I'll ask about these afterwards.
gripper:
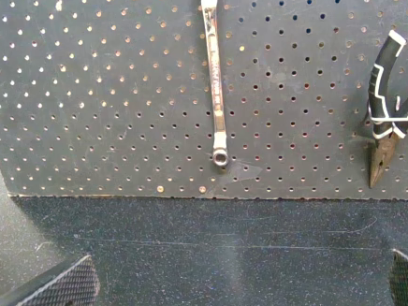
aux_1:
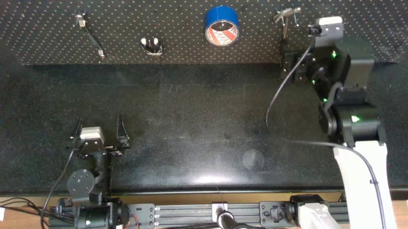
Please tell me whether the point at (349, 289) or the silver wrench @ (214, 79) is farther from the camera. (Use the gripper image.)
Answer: The silver wrench @ (214, 79)
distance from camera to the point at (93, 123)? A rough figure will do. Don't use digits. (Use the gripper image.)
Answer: Thirty-six centimetres
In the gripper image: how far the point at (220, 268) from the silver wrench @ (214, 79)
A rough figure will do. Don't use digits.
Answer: Nineteen centimetres
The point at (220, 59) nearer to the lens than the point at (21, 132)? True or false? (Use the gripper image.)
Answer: True
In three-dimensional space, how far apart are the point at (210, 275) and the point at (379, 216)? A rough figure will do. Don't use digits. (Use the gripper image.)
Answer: Nineteen centimetres
